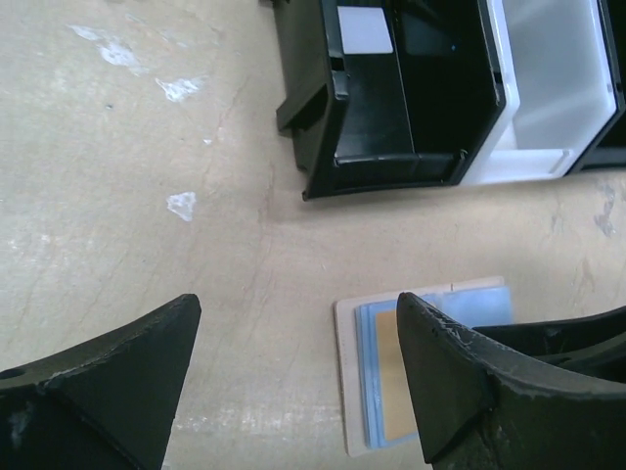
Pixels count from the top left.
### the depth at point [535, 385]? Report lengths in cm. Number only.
6.1

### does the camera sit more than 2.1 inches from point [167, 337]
Yes

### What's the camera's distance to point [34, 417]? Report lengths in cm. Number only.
6.0

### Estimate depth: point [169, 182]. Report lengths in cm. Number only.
21.8

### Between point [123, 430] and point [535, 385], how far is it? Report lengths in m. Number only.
0.088

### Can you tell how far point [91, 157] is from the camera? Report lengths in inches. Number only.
8.0

